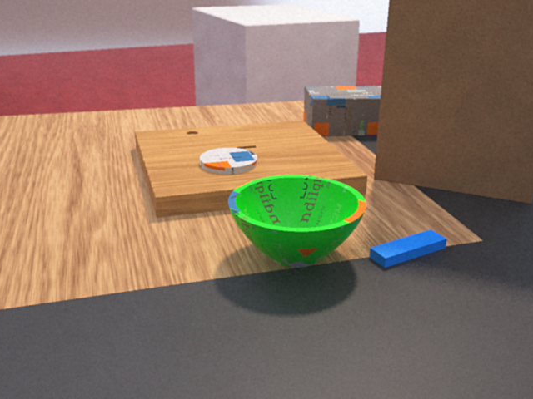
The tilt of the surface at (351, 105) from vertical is 0°.
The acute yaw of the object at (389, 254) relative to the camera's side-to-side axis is 29°.
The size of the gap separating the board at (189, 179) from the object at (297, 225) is 4.7 cm.
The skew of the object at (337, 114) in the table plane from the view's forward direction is 84°.
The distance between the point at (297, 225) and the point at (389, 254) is 7.5 cm.
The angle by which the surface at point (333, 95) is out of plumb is 89°.
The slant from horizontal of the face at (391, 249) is 0°.
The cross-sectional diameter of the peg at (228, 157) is 5.2 cm.
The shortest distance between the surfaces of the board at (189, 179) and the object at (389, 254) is 9.5 cm.
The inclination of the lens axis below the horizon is 24°.
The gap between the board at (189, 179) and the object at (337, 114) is 0.8 cm.
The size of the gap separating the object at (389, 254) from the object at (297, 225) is 2.2 cm.
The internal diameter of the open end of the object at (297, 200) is 8.7 cm.
